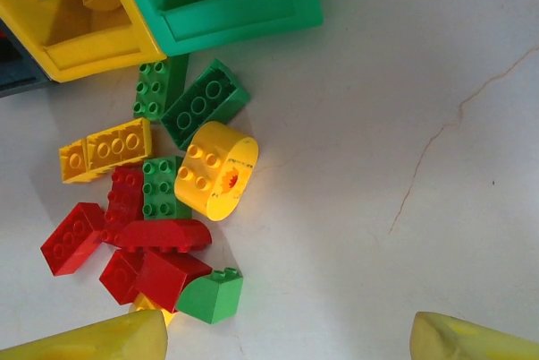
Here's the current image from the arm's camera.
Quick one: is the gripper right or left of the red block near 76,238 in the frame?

right

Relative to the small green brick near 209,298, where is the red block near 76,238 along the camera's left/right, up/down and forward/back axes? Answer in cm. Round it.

left: 13 cm / up: 3 cm / forward: 7 cm

